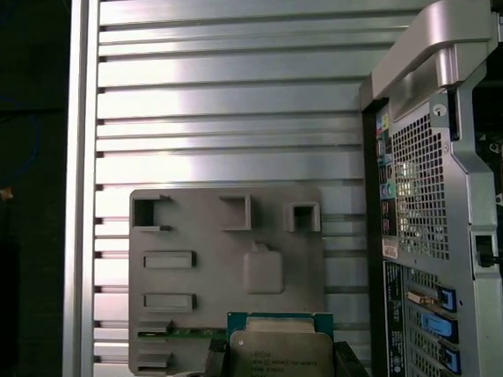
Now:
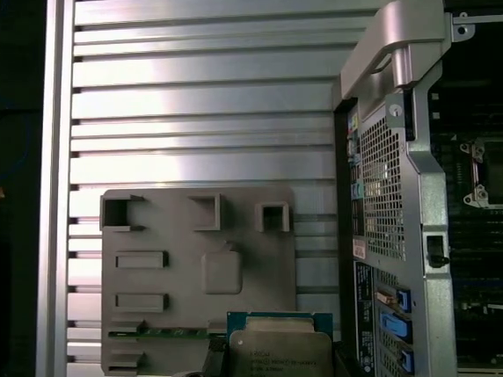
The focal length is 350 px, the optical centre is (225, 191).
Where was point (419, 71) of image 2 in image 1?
[465, 71]
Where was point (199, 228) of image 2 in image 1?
[227, 228]
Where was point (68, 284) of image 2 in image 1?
[94, 284]
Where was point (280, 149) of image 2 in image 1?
[307, 149]
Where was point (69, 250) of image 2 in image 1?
[95, 250]
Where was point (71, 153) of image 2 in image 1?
[97, 153]
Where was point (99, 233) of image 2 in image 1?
[126, 233]
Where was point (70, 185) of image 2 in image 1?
[96, 185]
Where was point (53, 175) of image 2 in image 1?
[78, 175]
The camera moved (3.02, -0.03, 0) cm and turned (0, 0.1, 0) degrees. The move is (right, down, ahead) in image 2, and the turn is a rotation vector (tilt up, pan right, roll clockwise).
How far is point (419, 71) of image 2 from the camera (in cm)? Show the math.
Same point in image 1: (465, 71)
Lens distortion: small
Without the rotation = (465, 71) rotated by (0, -0.1, 0) degrees = (464, 71)
Disparity in x = 464 - 419 = 45 px
Pixels from centre = 464 - 225 = 239 px
Depth = (focal length * move right - pixels from centre * move ahead) / disparity = (350 * 3.02 - 239 * 0) / 45 = (1057 - 0) / 45 = 1057 / 45 = 23.5 cm
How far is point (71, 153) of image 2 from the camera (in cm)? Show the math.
Same point in image 1: (97, 153)
Lens distortion: small
Without the rotation = (97, 153) rotated by (0, -0.1, 0) degrees = (96, 153)
Disparity in x = 96 - 71 = 25 px
Pixels from centre = 96 - 225 = -129 px
Depth = (focal length * move right - pixels from centre * move ahead) / disparity = (350 * 3.02 - (-129) * 0) / 25 = (1057 - 0) / 25 = 1057 / 25 = 42.3 cm
